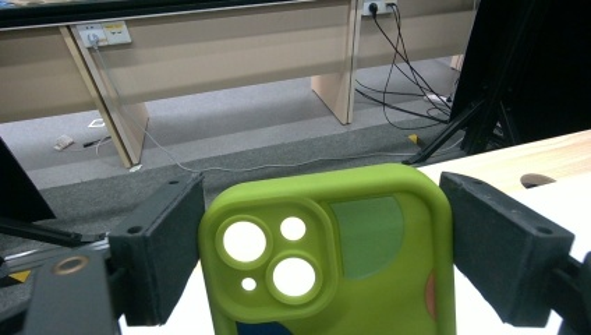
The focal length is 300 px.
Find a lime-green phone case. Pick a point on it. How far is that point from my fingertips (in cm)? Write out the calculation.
Where the fingertips would meet: pixel (320, 187), depth ≈ 11.4 cm
Lime-green phone case: pixel (325, 244), depth ≈ 8.6 cm
Forward = object depth - fingertip depth = 8.6 - 11.4 = -2.8 cm
Right of the fingertips ≈ -0.1 cm
Down from the fingertips ≈ 1.5 cm
Straight-line distance = sqrt(forward^2 + right^2 + down^2) = sqrt((-2.8)^2 + (-0.1)^2 + 1.5^2) = 3.2 cm
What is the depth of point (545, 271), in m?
0.066
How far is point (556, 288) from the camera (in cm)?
6.4
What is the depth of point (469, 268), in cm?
8.4
